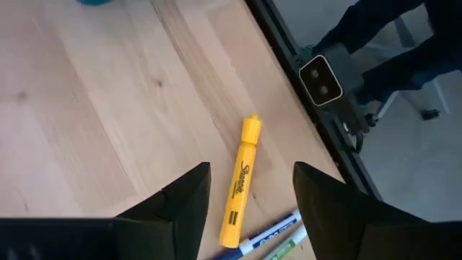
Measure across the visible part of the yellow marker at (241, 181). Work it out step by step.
Actual span: about 1.7 cm
Opposite edges: (232, 179), (249, 183)
Apparent span = sqrt((249 - 232)^2 + (183 - 179)^2) = 17 px
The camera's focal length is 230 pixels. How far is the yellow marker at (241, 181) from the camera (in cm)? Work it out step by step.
Depth = focal length * actual span / apparent span = 230 * 1.7 / 17 = 23.0 cm
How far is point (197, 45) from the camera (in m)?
0.245
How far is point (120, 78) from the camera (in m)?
0.228
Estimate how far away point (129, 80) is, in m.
0.229
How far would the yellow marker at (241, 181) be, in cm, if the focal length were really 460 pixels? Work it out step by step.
Depth = focal length * actual span / apparent span = 460 * 1.7 / 17 = 46.0 cm
